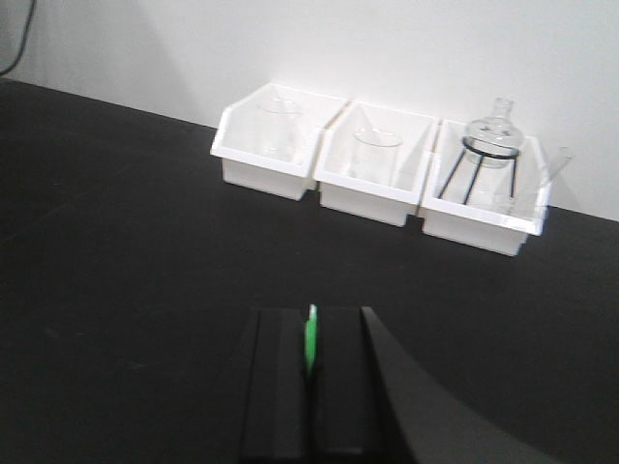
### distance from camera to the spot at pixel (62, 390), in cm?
40.5 cm

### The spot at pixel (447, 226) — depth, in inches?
26.6 in

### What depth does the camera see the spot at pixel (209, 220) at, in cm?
65.8 cm

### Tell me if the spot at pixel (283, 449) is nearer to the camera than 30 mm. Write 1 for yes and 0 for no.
0

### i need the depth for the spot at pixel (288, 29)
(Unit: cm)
83.4 cm

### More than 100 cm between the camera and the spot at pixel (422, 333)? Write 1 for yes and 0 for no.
0

